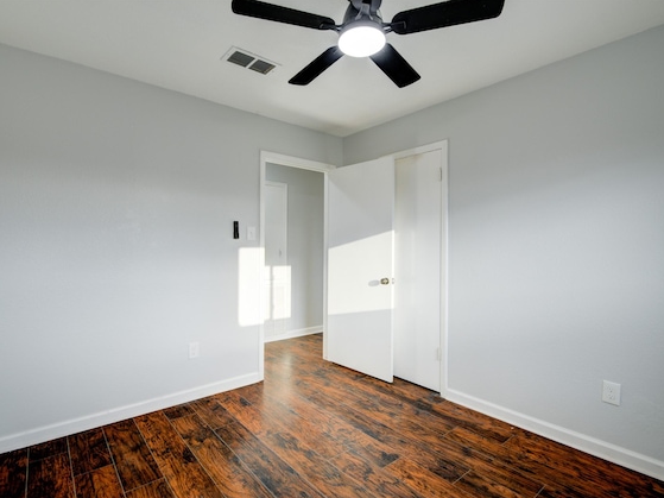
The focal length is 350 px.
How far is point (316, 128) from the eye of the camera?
141 inches

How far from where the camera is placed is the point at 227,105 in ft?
9.61

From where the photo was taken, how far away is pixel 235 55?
2.16 m

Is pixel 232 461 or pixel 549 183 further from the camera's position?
pixel 549 183

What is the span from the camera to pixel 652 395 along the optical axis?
1.97 metres

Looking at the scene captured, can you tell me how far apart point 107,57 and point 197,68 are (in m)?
0.54

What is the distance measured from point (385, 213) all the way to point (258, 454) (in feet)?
6.92

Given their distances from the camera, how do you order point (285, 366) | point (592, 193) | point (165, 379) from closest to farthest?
point (592, 193)
point (165, 379)
point (285, 366)

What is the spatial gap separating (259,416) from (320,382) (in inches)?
30.4

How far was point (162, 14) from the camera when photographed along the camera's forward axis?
1785mm

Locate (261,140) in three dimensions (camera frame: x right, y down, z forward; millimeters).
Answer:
(-640, -982, 3169)

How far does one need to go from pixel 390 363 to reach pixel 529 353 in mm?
1126

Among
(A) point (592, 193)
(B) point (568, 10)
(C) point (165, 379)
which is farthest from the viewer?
(C) point (165, 379)

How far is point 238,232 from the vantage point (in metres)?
2.98

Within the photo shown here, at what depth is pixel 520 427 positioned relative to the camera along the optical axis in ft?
7.99

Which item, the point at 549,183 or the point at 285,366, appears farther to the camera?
the point at 285,366

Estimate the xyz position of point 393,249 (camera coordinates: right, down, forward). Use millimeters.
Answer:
(547, -1, 3171)

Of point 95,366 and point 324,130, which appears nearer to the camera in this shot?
point 95,366

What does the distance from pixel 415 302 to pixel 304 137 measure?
192cm

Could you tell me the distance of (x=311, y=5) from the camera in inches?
68.0

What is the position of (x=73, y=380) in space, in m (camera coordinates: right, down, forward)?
(-1.67, 0.85, 2.21)

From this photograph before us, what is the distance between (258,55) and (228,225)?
1.33 metres

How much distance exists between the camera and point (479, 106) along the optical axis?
8.82ft
